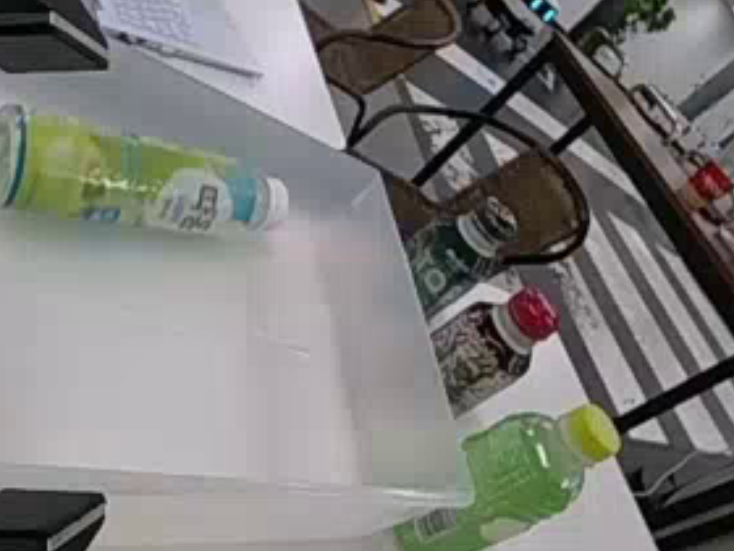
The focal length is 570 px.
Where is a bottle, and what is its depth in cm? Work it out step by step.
Location: (530, 455)
Edges: (477, 433), (528, 527)
Size in pixels = sqrt((528 - 477)^2 + (527 - 433)^2) = 107 px
Physical size: about 5.8 cm
Depth = focal length * physical size / size in pixels = 570 * 5.8 / 107 = 30.9 cm
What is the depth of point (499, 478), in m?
0.314
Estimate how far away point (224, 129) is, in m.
0.393
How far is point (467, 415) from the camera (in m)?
0.492
